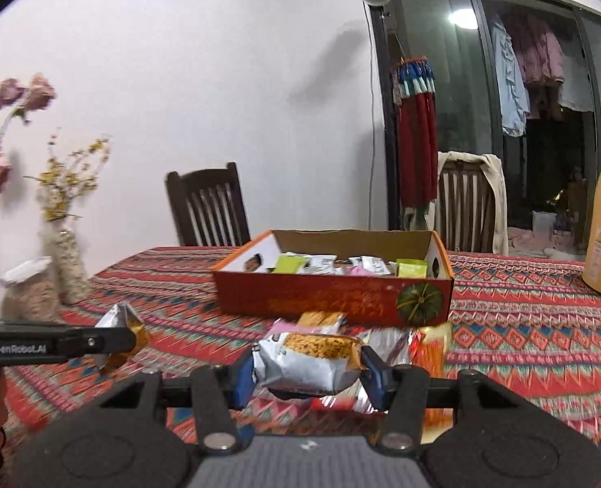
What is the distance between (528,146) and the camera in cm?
248.3

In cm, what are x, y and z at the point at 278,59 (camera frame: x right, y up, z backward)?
(-14.6, 117.3, -165.4)

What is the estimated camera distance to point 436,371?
22.8cm

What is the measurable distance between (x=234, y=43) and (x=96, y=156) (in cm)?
101.0

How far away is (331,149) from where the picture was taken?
6.106 ft

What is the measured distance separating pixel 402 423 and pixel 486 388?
33mm

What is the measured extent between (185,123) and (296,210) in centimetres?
104.9

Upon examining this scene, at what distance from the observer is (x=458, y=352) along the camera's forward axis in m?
0.28

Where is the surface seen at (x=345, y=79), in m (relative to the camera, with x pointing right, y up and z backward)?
(0.271, 1.052, -1.703)

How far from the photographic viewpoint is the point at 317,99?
1785 mm

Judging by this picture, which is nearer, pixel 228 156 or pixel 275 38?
pixel 228 156

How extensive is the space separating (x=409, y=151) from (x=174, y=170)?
1.04m

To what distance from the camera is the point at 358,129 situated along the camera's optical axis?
1.78 m

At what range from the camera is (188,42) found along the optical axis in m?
0.94

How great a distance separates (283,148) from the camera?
1.76 metres

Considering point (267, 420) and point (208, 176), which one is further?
point (208, 176)

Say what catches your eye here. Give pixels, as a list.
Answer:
- jar [28, 293]
